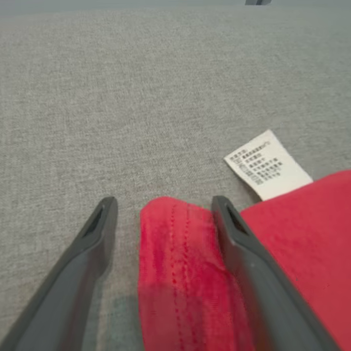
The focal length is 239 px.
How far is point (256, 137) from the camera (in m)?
0.127
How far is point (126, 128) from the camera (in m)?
0.123
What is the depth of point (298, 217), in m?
0.100
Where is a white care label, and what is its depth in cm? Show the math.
Pixel: (268, 164)
Edges: (246, 144), (287, 192)
Apparent span = √((287 − 246)² + (192 − 144)²) = 63 px
Real span ≈ 3.0 cm
Distance from the camera = focal length × real span / apparent span = 239 × 3.0 / 63 = 11.4 cm
